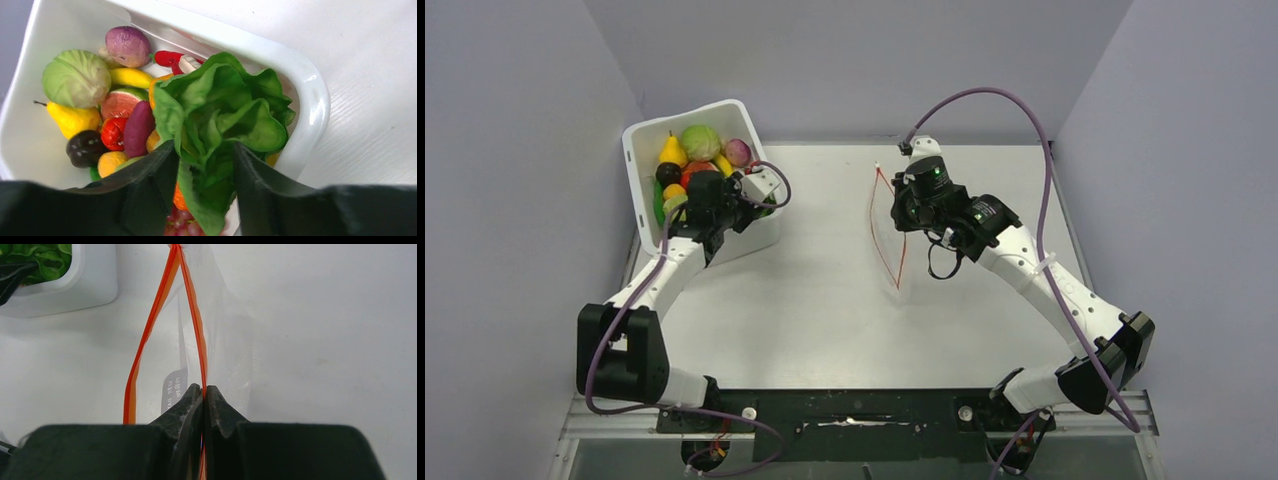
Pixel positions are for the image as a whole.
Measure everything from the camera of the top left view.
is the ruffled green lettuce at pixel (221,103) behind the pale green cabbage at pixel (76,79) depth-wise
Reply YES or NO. NO
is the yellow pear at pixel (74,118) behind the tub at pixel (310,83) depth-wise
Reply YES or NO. YES
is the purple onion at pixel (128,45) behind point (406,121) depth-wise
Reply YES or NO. YES
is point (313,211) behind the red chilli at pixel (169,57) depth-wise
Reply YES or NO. NO
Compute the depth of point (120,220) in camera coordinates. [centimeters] 6.2 cm
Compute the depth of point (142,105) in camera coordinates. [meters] 0.314 m
